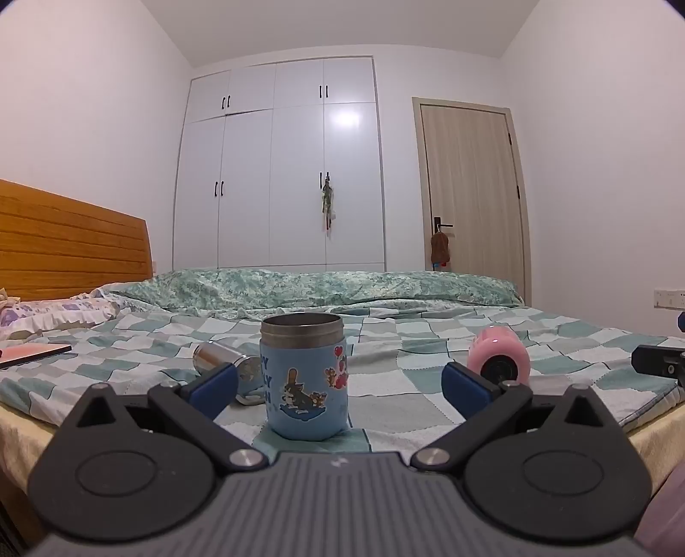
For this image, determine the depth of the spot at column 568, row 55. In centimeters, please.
137.0 centimeters.
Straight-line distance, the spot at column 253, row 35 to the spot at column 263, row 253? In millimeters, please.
2026 millimeters.
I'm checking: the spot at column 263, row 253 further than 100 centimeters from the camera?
Yes.
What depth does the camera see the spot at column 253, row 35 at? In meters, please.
2.149 meters.
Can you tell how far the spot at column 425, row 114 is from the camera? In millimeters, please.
2379 millimeters.
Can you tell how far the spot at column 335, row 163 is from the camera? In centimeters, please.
240.7 centimeters.
